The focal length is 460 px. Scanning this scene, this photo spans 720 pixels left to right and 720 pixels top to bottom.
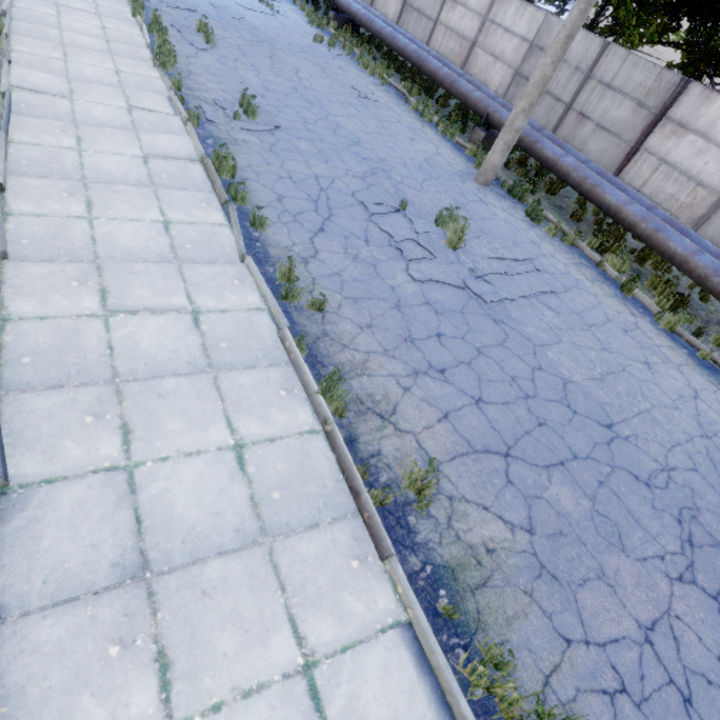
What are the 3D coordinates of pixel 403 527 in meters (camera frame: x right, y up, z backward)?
(0.42, -1.67, -4.64)

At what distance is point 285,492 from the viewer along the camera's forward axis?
4419mm

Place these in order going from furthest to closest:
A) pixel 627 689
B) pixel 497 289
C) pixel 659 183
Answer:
pixel 659 183 → pixel 497 289 → pixel 627 689

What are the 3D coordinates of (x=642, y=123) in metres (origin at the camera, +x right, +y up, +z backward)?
(8.17, 6.92, -13.91)

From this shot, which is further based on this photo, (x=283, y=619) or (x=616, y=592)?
(x=616, y=592)

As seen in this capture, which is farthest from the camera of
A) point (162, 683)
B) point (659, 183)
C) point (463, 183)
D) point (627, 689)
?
point (659, 183)

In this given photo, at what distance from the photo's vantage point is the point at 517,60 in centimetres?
1715

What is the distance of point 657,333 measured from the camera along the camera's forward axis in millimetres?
10026

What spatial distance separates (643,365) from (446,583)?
6.55 meters

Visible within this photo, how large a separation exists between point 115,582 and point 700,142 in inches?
643

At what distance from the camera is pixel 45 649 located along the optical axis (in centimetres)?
297

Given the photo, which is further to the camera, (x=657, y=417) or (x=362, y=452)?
(x=657, y=417)

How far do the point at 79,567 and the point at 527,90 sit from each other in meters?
12.9

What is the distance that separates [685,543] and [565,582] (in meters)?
2.15

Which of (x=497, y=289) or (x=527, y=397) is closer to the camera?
(x=527, y=397)

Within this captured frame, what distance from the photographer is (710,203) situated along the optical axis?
12861 millimetres

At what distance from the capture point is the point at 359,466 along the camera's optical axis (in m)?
4.80

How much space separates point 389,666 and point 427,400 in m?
3.10

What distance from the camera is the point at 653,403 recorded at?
801 centimetres

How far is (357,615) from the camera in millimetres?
3909

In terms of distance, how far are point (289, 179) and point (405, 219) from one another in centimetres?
252

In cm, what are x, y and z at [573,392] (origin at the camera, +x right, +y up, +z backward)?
(329, -49, -740)

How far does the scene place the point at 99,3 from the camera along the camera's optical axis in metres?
12.6
